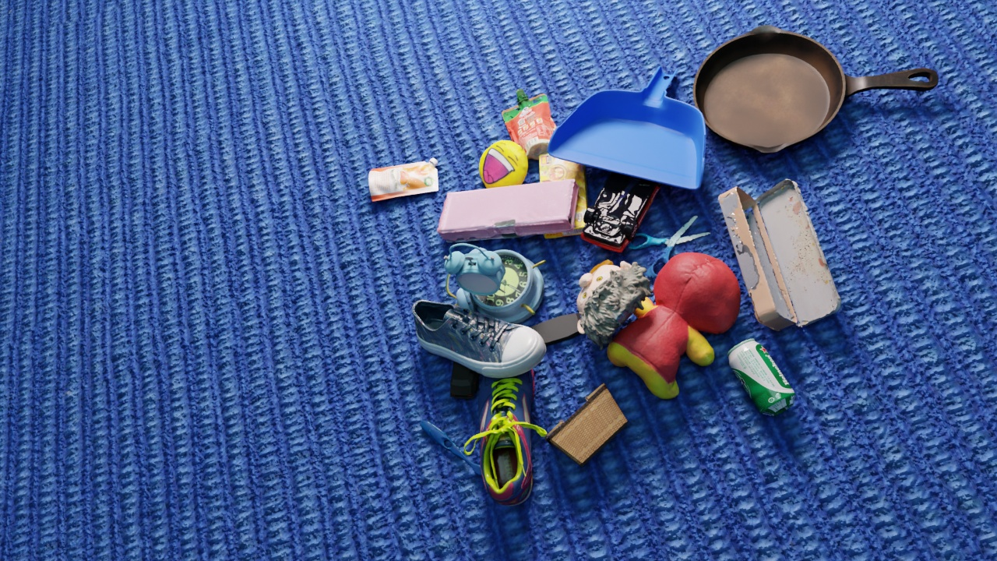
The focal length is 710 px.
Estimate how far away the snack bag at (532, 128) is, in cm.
125.7
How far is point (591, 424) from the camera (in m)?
0.97
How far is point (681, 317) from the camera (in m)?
0.97
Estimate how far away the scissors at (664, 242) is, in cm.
110.8
